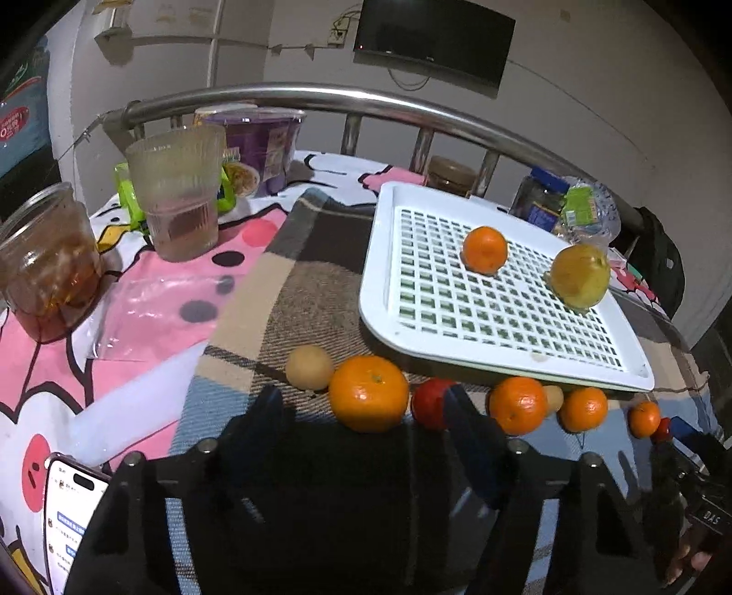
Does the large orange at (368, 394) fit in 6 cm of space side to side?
Yes
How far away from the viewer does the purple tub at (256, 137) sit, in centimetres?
Approx. 24.8 cm
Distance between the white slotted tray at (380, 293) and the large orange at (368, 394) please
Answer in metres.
Approx. 0.065 m
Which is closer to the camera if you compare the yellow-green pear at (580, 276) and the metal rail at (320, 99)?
The yellow-green pear
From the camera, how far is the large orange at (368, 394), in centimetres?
Approx. 12.7 cm
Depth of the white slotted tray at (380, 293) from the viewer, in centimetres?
Approx. 16.8 cm
